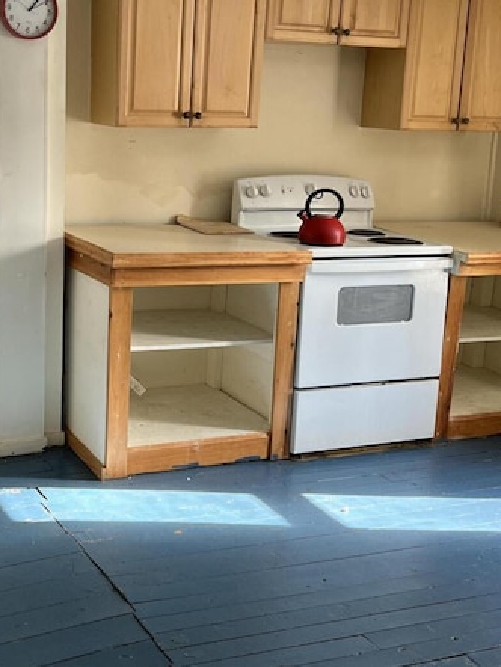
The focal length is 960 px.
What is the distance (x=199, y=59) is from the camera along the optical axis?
411 centimetres

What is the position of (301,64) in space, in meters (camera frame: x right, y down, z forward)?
(0.25, -1.35, 4.79)

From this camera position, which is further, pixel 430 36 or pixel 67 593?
pixel 430 36

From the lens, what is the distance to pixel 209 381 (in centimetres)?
484

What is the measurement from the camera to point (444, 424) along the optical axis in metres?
4.62

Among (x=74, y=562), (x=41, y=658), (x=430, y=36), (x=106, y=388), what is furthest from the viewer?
(x=430, y=36)

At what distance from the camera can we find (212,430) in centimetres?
419

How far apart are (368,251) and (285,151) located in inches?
36.8

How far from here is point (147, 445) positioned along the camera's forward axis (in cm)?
396

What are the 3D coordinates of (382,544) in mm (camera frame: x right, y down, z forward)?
(464, 745, 3529)

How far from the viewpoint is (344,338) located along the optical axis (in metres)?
4.23

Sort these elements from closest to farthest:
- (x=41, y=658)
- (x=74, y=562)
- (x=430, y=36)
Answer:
1. (x=41, y=658)
2. (x=74, y=562)
3. (x=430, y=36)

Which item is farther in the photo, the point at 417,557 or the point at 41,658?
the point at 417,557

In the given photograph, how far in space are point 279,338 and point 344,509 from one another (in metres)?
0.77

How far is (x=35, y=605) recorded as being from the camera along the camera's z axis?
9.51 ft

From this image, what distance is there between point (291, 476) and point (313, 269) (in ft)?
2.86

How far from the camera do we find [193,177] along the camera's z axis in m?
4.64

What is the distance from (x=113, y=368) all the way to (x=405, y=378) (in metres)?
1.39

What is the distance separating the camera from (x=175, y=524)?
139 inches

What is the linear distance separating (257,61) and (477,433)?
205cm

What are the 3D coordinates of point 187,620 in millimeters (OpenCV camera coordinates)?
(-189, 851, 2905)

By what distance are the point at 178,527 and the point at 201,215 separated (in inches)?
68.5

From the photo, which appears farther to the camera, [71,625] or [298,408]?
[298,408]
